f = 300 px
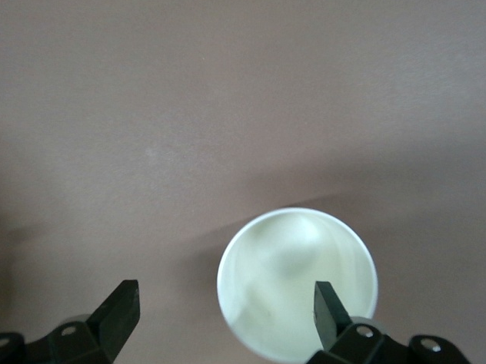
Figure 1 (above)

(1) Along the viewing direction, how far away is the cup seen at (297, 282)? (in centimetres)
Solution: 21.9
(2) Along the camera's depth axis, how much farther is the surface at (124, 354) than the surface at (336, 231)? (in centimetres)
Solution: 4.5
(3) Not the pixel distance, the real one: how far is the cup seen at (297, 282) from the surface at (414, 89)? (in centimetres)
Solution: 16.8
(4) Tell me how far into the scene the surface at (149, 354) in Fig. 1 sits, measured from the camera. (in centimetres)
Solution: 23.6
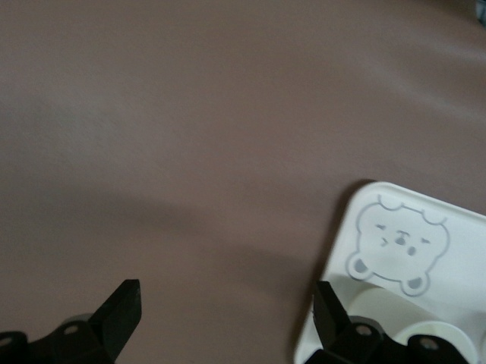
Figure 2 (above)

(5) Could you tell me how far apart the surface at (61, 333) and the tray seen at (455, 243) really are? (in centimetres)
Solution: 34.8
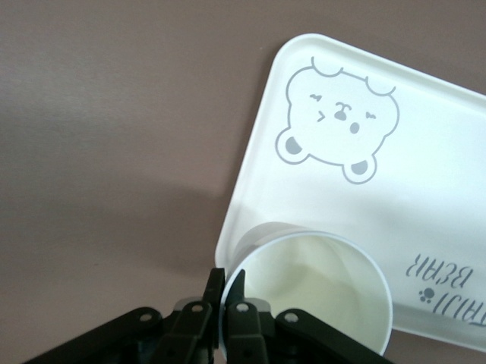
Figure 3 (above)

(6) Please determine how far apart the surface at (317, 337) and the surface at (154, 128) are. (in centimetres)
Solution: 19.9
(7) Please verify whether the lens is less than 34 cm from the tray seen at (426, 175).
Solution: yes
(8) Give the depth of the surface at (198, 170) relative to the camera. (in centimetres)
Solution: 24.8
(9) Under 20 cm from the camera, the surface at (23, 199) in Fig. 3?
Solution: no
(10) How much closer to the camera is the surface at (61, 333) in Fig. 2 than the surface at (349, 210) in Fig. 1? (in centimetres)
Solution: 12.2
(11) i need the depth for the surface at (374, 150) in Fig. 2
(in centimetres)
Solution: 29.2
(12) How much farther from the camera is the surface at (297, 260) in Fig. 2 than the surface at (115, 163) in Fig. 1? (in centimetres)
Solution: 6.2
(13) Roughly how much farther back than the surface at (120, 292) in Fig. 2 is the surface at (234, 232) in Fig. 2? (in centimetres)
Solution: 15.5
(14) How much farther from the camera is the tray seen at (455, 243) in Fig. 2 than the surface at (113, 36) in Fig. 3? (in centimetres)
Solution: 7.4
